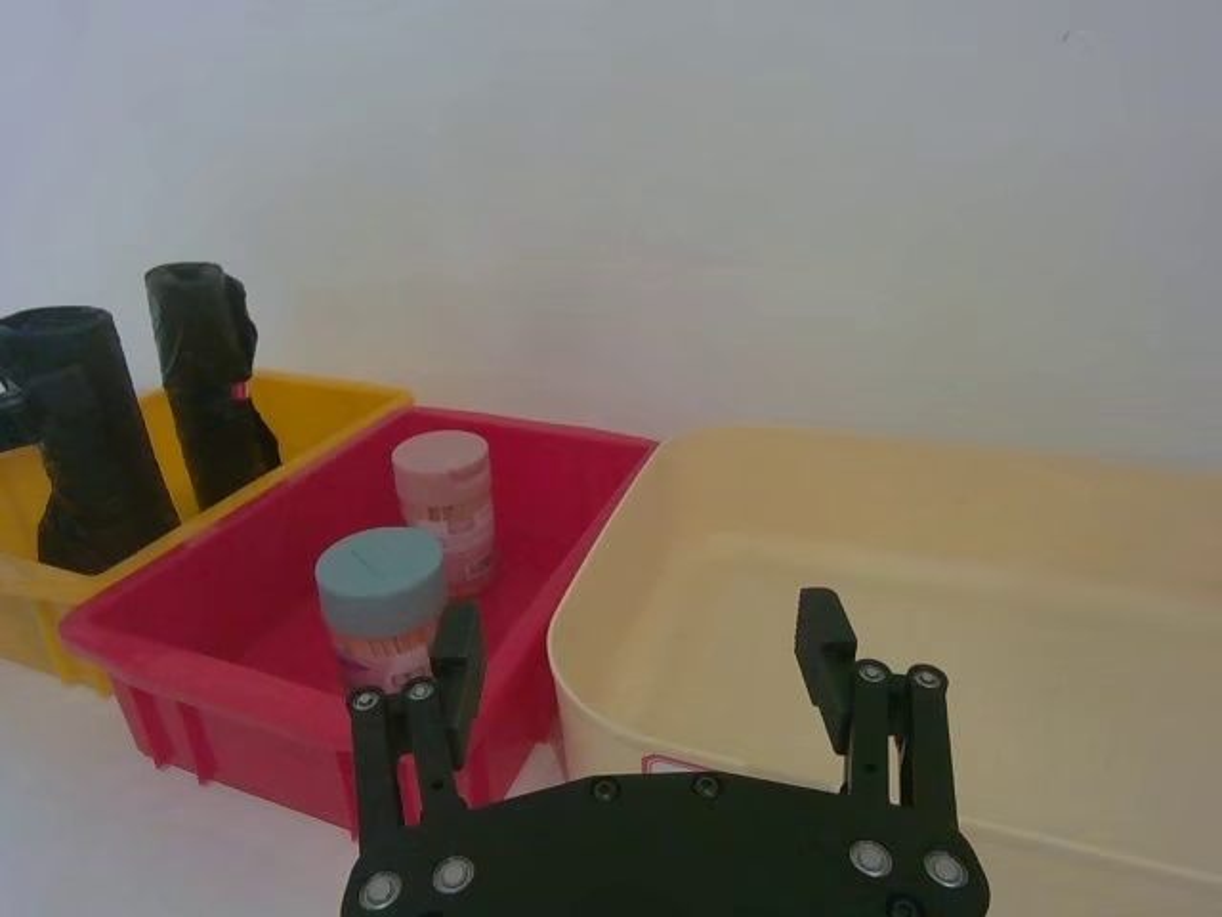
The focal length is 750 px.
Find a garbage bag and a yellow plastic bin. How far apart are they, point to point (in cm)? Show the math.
Garbage bag: pixel (205, 333), depth ≈ 41.8 cm
Yellow plastic bin: pixel (312, 415), depth ≈ 52.0 cm
Offset in the image plane ≈ 4.5 cm
Depth offset = 52.0 − 41.8 = 10.2 cm
Distance = √(offset in the image plane² + depth offset²) = √(4.5² + 10.2²) = 11.1 cm
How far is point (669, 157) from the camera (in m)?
0.454
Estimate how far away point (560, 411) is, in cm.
55.1
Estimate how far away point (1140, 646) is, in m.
0.372
